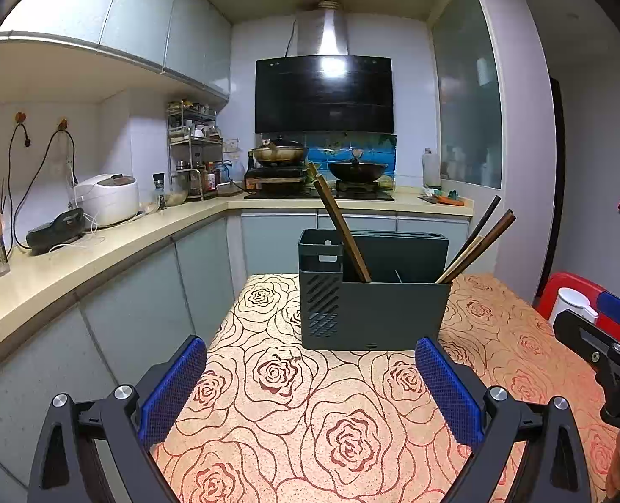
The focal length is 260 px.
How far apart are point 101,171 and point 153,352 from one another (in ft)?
3.246

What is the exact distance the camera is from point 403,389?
0.925 ft

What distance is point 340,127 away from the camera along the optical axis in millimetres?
1452

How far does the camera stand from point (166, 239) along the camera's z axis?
2.493 ft

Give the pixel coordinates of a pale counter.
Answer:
(77,261)

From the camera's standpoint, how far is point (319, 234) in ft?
1.276

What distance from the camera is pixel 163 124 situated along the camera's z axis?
1.150m

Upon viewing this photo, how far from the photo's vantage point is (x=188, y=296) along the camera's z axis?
0.899 meters

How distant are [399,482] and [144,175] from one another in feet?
4.637

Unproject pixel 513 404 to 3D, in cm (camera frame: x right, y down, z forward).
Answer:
(6.4, 4.7, 5.2)

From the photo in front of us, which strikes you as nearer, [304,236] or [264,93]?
[304,236]

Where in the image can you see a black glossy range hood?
(324,96)

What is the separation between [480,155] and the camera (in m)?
0.982

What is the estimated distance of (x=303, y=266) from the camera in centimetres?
33.5

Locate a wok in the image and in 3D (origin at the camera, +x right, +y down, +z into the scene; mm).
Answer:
[356,170], at (232, -407, 1251)

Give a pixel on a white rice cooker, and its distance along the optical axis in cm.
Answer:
(108, 200), 77.6 cm

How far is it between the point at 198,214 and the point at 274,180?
47.0 centimetres

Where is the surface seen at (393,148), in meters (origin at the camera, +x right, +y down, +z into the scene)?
(0.542, -0.681, 1.553)

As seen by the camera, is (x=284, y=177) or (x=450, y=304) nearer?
(x=450, y=304)

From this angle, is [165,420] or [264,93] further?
[264,93]

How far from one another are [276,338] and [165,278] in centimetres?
55.4
